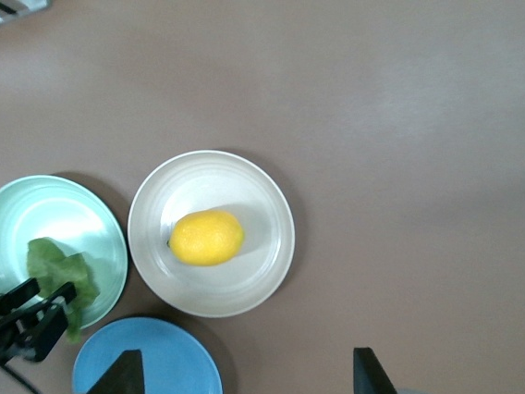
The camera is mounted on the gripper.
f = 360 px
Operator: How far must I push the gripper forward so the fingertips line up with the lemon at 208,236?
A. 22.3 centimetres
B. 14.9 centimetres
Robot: A. 22.3 centimetres
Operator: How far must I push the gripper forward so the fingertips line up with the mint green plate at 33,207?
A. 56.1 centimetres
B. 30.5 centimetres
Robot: B. 30.5 centimetres
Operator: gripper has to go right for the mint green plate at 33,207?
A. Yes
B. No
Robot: B. No
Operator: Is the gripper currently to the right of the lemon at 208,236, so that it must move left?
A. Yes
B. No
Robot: A. Yes
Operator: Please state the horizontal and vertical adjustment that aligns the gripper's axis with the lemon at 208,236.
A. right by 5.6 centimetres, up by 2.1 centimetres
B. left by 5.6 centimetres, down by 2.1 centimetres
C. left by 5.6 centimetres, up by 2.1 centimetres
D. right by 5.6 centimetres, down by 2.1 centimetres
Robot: C. left by 5.6 centimetres, up by 2.1 centimetres
